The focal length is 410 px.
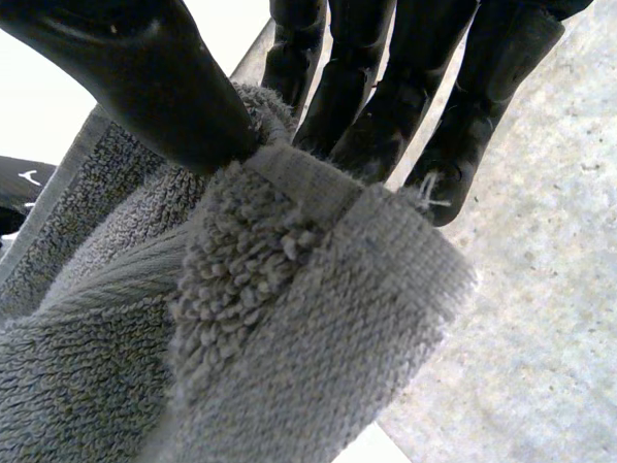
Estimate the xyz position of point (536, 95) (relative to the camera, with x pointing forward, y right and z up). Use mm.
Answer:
(690, 389, 233)

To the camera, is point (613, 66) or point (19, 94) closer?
point (613, 66)

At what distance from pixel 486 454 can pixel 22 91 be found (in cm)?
104.0

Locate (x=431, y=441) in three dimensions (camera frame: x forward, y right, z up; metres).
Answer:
(0.703, 0.213, -0.364)

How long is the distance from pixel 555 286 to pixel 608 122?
0.893 ft

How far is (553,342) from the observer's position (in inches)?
25.15

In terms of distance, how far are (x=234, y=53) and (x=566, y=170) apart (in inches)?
29.98

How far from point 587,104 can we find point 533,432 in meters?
0.531

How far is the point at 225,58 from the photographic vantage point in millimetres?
978

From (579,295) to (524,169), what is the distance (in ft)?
0.717

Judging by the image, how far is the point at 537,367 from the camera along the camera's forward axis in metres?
0.645

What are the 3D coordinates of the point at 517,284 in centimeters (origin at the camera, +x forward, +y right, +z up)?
(67.1, 34.5, -8.7)

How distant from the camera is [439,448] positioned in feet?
2.286

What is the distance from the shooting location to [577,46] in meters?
0.670

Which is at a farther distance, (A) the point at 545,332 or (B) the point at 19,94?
(B) the point at 19,94

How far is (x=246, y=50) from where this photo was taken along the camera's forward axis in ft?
3.243

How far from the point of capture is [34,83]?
74.5cm

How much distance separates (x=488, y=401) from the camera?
671mm

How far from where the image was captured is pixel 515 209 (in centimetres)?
68.5

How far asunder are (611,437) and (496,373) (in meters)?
0.165
